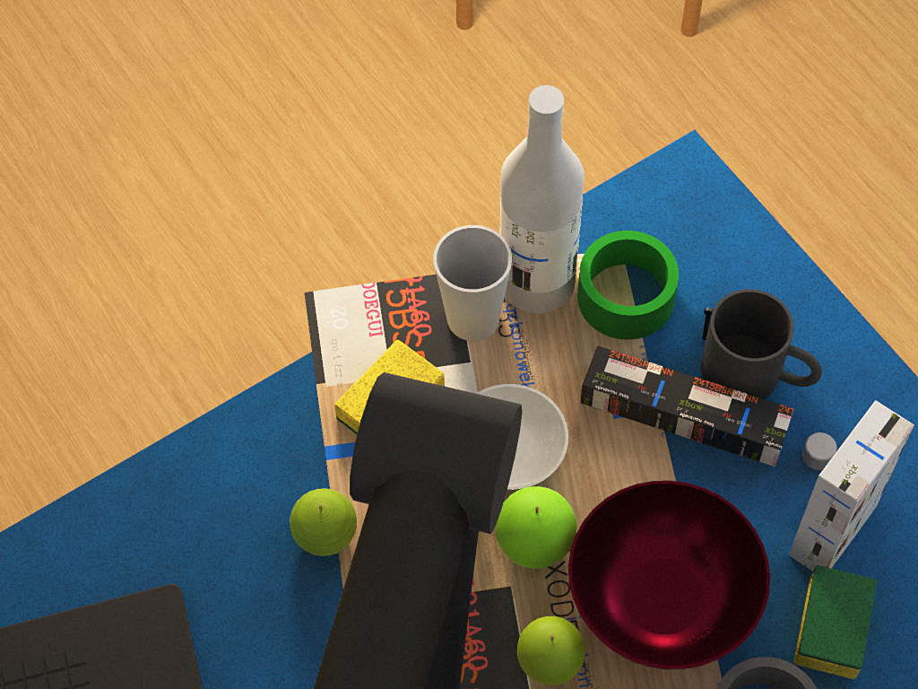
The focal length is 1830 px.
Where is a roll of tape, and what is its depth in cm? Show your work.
Location: (637, 256)
Edges: (621, 338), (633, 231)
Size in pixels = sqrt((633 - 621)^2 + (338 - 231)^2) = 108 px
Physical size: about 10.7 cm
Distance from the camera = focal length * physical size / size in pixels = 1830 * 10.7 / 108 = 181.3 cm
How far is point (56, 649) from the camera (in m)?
1.632
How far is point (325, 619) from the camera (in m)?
1.655
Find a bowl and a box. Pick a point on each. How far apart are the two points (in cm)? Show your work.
Bowl: at (669, 574), depth: about 166.8 cm
Box: at (686, 405), depth: about 171.3 cm
Offset in the image plane: about 15.4 cm
Depth offset = 171.3 - 166.8 = 4.5 cm
Straight-line distance = sqrt(offset in the image plane^2 + depth offset^2) = sqrt(15.4^2 + 4.5^2) = 16.0 cm
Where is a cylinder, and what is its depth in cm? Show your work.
Location: (818, 450)
Edges: (806, 465), (828, 436)
Size in pixels = sqrt((828 - 806)^2 + (465 - 436)^2) = 36 px
Physical size: about 3.4 cm
Distance from the camera = focal length * physical size / size in pixels = 1830 * 3.4 / 36 = 172.8 cm
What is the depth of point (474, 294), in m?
1.694
